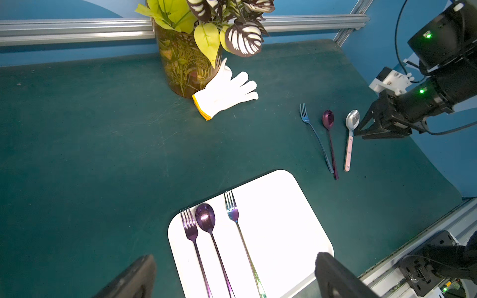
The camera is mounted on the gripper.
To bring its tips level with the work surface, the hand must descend 261 millimetres.
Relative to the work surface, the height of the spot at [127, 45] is 23 millimetres.
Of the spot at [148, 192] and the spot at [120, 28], the spot at [120, 28] is higher.
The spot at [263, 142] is 0 millimetres above the work surface.
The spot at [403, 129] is 165 millimetres above the work surface.
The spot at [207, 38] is 183 millimetres above the work surface.
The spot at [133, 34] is 61 millimetres above the work surface.
